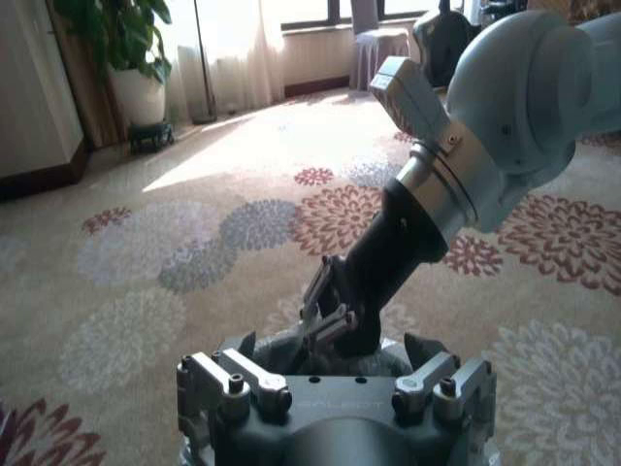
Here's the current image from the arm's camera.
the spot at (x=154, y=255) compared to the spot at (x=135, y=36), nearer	the spot at (x=154, y=255)
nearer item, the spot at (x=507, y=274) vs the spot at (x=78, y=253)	the spot at (x=507, y=274)
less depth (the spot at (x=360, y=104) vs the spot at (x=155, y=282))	the spot at (x=155, y=282)
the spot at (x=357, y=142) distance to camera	2.1 metres
